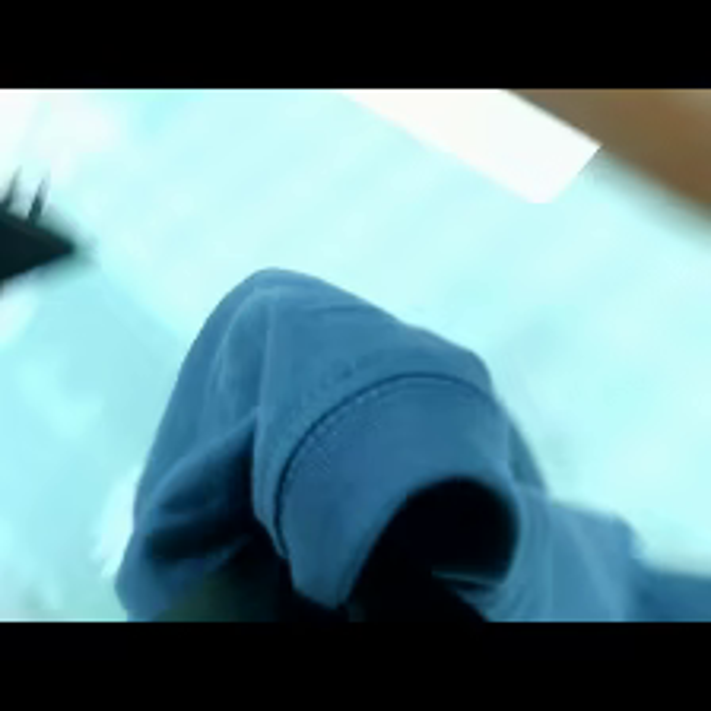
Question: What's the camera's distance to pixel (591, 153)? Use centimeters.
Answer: 62.0 centimeters

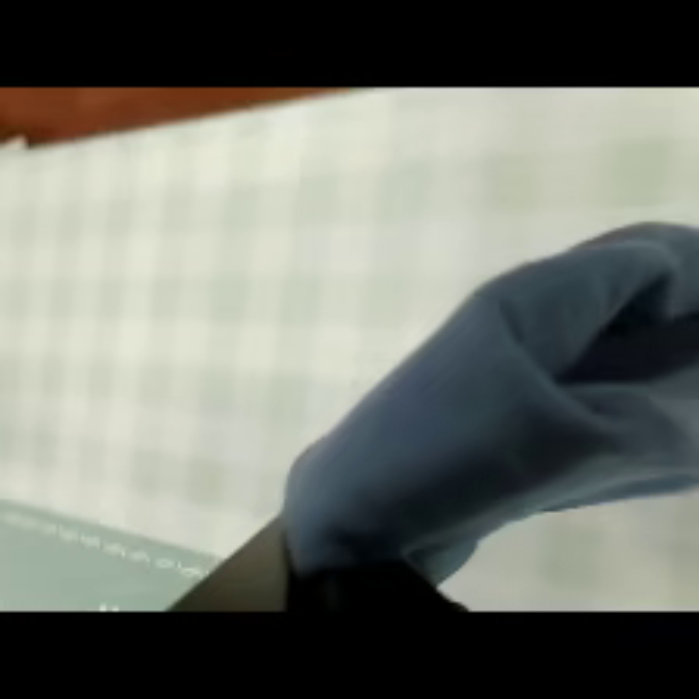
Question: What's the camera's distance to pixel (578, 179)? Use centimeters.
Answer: 44.2 centimeters

